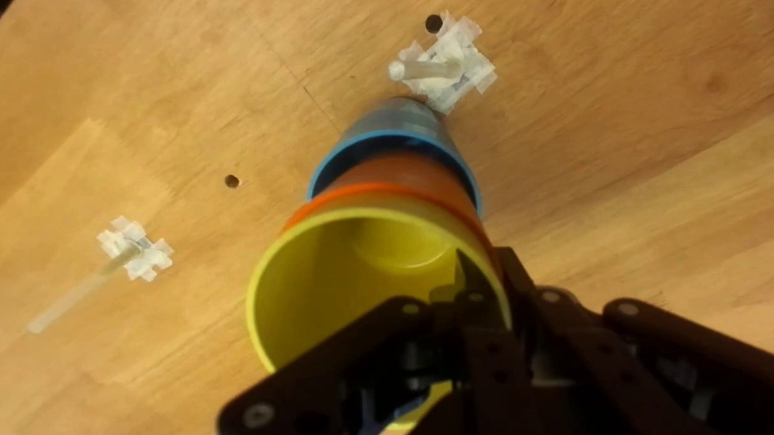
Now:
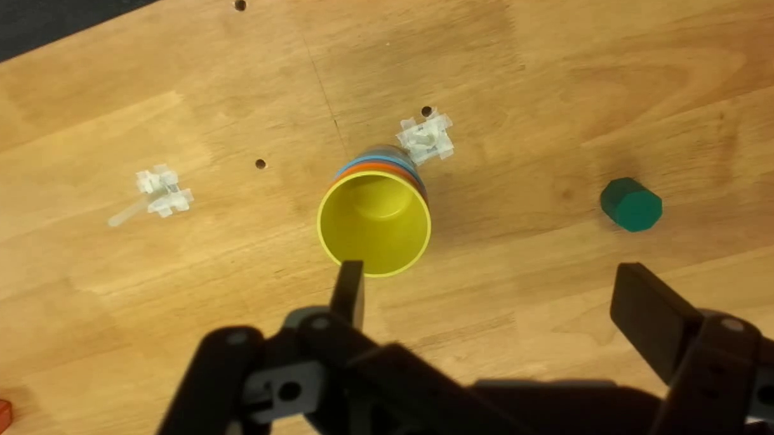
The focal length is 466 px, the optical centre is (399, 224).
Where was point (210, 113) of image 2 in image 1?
[143, 133]
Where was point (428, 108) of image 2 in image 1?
[435, 18]
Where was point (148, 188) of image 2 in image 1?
[116, 251]
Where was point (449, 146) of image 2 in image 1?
[488, 68]
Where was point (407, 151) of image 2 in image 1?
[424, 98]
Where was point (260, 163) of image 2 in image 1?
[231, 180]
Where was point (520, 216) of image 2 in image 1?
[637, 144]
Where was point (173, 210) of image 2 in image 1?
[155, 270]
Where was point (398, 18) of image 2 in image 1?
out of view
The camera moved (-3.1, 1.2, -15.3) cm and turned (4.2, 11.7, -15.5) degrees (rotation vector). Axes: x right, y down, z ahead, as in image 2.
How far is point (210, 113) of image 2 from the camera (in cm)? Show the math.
Same point in image 1: (143, 133)
Lens distortion: small
With the camera's turn undone = (143, 133) rotated by (-4.2, -11.7, 15.5) degrees = (45, 71)
Parallax in x = 45 - 210 = -165 px
Pixels from centre = 45 - 399 = -354 px
Depth = (focal length · move right - pixels from centre · move ahead) / parallax = (466 · (-3.1) - (-354) · (-15.3)) / (-165) = (-1444.6 - 5416.2) / (-165) = -6860.8 / (-165) = 41.6 cm
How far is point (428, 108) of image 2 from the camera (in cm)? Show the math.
Same point in image 1: (435, 18)
Lens distortion: small
With the camera's turn undone = (435, 18) rotated by (-4.2, -11.7, 15.5) degrees = (389, 62)
Parallax in y = 62 - 108 = -46 px
Pixels from centre = 62 - 224 = -162 px
Depth = (focal length · move down - pixels from centre · move ahead) / parallax = (466 · 1.2 - (-162) · (-15.3)) / (-46) = (559.2 - 2478.6) / (-46) = -1919.4 / (-46) = 41.7 cm
